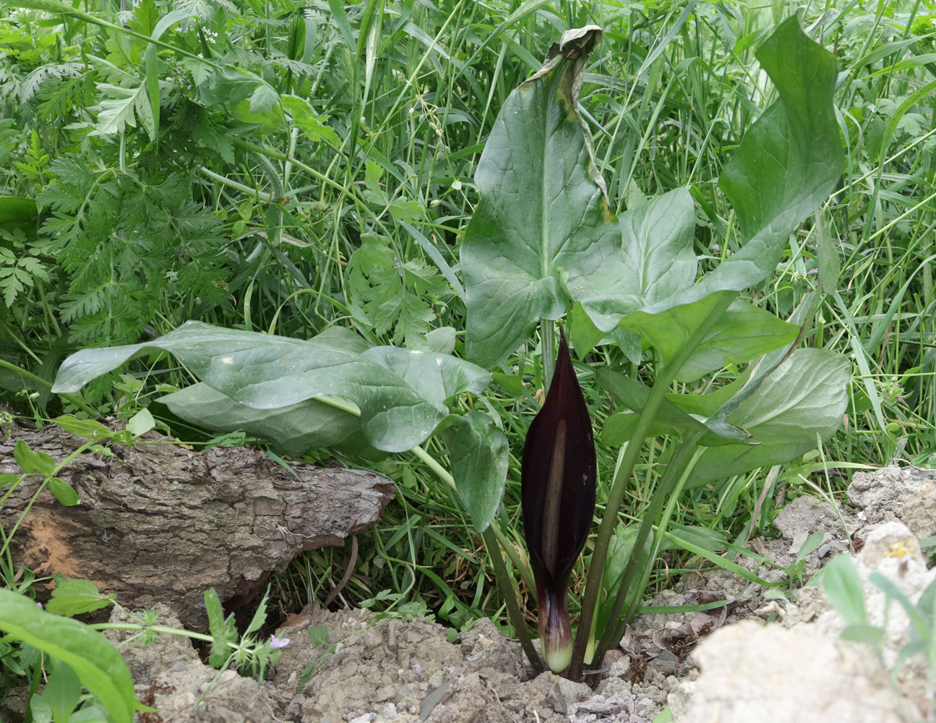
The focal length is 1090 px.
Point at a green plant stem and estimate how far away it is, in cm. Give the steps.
Location: (624, 478)
Edges: (568, 674), (720, 292)
Size in pixels = √((720 − 568)² + (674 − 292)²) = 411 px
True size ≈ 25.9 cm
Depth = focal length × true size / size in pixels = 1090 × 25.9 / 411 = 68.7 cm
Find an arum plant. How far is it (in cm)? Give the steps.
Location: (609, 309)
Edges: (53, 387), (840, 168)
Size in pixels = √((840 − 53)² + (387 − 168)²) = 817 px
True size ≈ 51.5 cm
Depth = focal length × true size / size in pixels = 1090 × 51.5 / 817 = 68.7 cm
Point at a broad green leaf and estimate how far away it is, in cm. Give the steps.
Location: (304, 377)
Edges: (72, 355), (480, 389)
Size in pixels = √((480 − 72)² + (389 − 355)²) = 409 px
True size ≈ 22.9 cm
Depth = focal length × true size / size in pixels = 1090 × 22.9 / 409 = 61.0 cm
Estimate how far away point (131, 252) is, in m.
0.73
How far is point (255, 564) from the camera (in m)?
0.72
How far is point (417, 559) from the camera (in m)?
0.81
